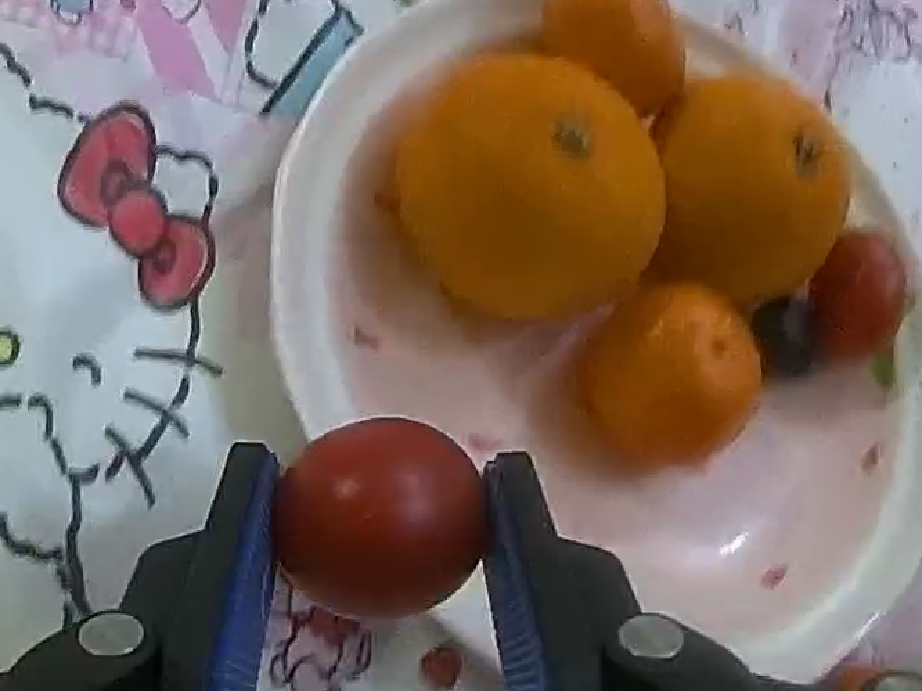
Operator: Teleop here, how wide is the orange so I can set the jaws?
A: 3cm
B: 6cm
C: 14cm
D: 1cm
Robot: B
Operator: What's nearer the camera in this picture, the plate or the red tomato?
A: the red tomato
B: the plate
Robot: A
Operator: Tell me the distance between the orange at (532,189) and the plate at (857,590).
A: 20cm
B: 30cm
C: 13cm
Robot: C
